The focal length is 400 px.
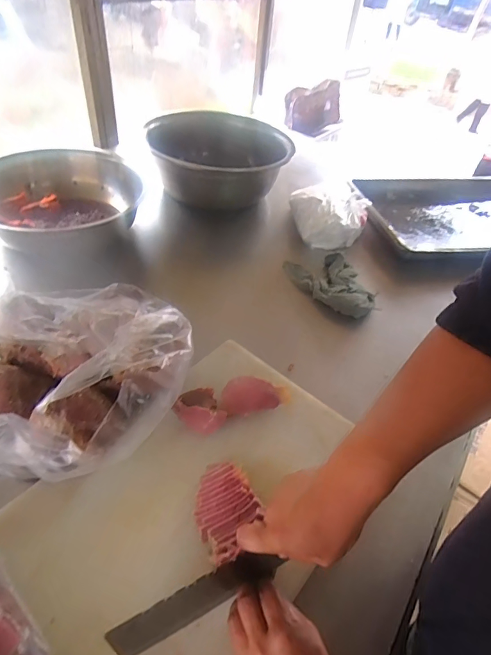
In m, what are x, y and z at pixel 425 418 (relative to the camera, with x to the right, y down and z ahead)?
(0.157, 0.079, 0.351)

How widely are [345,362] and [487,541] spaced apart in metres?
0.519

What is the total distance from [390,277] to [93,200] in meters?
0.778

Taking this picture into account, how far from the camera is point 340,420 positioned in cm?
61.6

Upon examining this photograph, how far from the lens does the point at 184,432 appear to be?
0.572 metres

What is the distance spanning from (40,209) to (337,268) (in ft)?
2.262

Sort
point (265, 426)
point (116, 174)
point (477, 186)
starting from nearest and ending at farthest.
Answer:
point (265, 426) < point (116, 174) < point (477, 186)

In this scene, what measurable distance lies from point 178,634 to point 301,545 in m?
0.174

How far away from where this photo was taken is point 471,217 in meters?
1.209

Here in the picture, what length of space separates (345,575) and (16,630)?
1.149ft

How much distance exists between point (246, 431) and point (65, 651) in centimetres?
31.0

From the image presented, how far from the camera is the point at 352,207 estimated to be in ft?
3.360

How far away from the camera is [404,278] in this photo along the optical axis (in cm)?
95.2

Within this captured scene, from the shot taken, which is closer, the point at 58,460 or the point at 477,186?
the point at 58,460

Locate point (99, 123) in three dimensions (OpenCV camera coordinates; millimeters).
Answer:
(-484, -678, 1337)

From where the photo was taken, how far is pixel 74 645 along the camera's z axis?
39.0cm

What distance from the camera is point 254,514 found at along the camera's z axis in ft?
1.598

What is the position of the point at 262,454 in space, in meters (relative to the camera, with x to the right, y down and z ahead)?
(0.024, 0.181, 0.574)

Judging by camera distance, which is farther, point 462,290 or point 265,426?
point 265,426

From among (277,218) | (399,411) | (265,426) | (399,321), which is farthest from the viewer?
(277,218)

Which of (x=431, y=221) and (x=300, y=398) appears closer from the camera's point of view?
(x=300, y=398)

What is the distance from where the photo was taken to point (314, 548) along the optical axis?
1.196ft

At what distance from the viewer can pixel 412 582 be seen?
1.562 ft
